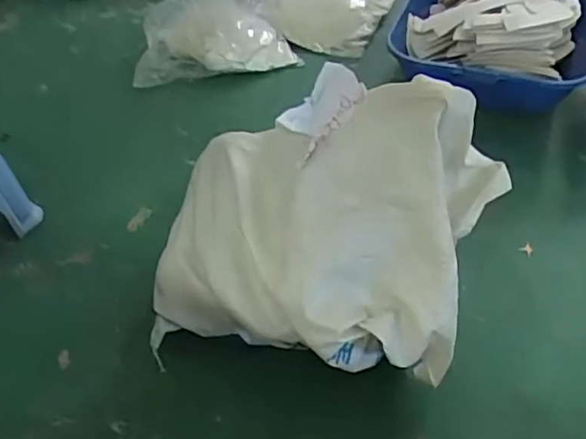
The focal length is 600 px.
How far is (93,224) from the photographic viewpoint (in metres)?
1.246

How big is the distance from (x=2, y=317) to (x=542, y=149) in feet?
3.805

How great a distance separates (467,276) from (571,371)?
24.8 cm

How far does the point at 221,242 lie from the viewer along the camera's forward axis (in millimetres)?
945

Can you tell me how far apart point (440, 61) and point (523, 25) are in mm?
203

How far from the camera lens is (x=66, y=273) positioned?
1179 mm

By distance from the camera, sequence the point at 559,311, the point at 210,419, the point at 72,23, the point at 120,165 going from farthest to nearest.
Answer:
the point at 72,23
the point at 120,165
the point at 559,311
the point at 210,419

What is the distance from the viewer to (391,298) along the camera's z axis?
0.854 meters

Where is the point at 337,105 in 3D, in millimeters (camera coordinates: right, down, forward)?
(68, -173, 918)

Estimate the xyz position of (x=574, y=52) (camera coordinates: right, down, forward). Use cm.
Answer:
(69.5, -41.2, 148.3)

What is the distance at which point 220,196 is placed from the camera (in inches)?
37.71

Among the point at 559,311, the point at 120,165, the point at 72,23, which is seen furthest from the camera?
the point at 72,23

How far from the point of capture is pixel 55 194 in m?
1.283

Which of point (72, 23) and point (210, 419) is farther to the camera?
point (72, 23)

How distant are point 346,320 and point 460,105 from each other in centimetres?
33.5

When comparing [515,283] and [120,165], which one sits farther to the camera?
[120,165]

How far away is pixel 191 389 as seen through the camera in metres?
1.004

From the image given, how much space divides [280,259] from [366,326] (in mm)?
156

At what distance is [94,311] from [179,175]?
389 millimetres

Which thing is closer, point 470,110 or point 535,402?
point 470,110

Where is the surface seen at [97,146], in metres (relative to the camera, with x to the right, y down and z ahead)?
(-0.448, -0.168, 1.385)

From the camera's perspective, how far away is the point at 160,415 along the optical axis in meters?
0.979

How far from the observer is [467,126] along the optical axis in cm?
83.7
